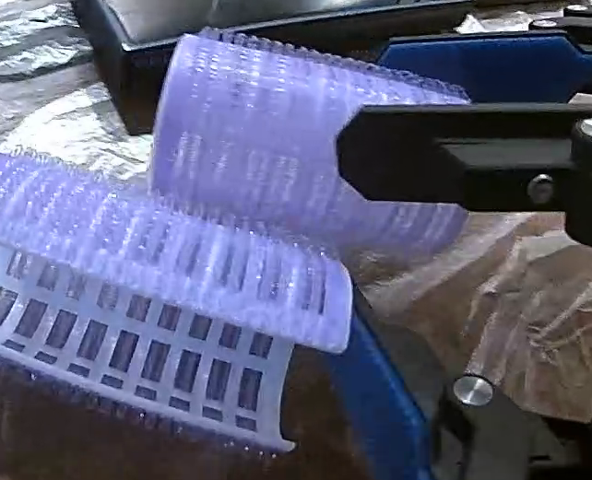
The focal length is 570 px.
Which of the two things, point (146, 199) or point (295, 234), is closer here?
point (146, 199)

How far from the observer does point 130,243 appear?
0.294ft

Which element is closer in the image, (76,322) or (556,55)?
(76,322)

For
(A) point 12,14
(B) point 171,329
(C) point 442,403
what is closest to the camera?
(C) point 442,403

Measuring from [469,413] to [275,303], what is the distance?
0.122ft

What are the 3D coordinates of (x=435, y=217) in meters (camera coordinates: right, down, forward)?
(0.032, -0.004, 0.125)

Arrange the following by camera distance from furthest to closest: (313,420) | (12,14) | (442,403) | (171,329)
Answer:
(12,14)
(313,420)
(171,329)
(442,403)

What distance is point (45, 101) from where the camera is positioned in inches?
5.74

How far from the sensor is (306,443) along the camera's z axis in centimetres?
12.4

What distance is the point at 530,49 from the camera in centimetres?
13.3

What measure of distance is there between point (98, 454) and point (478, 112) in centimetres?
10.0

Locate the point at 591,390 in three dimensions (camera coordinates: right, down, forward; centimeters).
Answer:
(9.5, 4.9, 15.7)

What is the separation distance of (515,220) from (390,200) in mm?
84

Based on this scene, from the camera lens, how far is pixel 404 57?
0.144 metres

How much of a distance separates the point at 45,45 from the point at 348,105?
10.1cm

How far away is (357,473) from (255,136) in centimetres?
8.0

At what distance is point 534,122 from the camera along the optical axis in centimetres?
9.8

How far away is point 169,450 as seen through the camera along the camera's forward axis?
0.114m

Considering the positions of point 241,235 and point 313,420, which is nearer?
point 241,235

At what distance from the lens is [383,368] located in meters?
0.093

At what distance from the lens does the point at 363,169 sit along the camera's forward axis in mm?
113

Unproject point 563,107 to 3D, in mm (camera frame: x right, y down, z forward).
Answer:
(51, -21, 95)

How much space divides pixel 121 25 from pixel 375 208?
0.091 m
